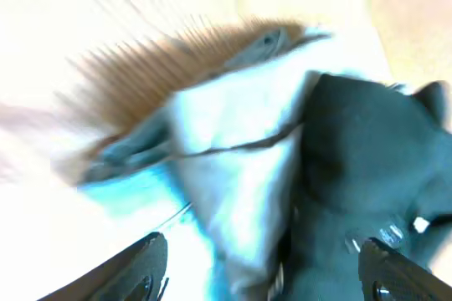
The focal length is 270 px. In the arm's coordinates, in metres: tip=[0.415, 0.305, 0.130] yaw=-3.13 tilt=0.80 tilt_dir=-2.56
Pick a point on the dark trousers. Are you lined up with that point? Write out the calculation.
Dark trousers: at (373, 168)
Spot straight below the gripper: (163, 199)
Error right in the picture ≈ 0.085 m
Error up in the picture ≈ 0.021 m
Picture right, in the arm's axes = (cos(yaw), sin(yaw)) = (cos(-3.13), sin(-3.13)) = (-1.000, -0.012)
Picture up, in the arm's axes = (-sin(yaw), cos(yaw)) = (0.012, -1.000)
Move = error right × picture right + error up × picture up = 0.085 × (-1.000, -0.012) + 0.021 × (0.012, -1.000) = (-0.085, -0.022) m
New position = tip + move = (0.415, 0.305) + (-0.085, -0.022) = (0.330, 0.283) m
Length of the move = √((-0.085)² + (-0.022)²) = 0.088 m
Lined up (within 0.02 m)? 0.088 ≥ 0.02, so no
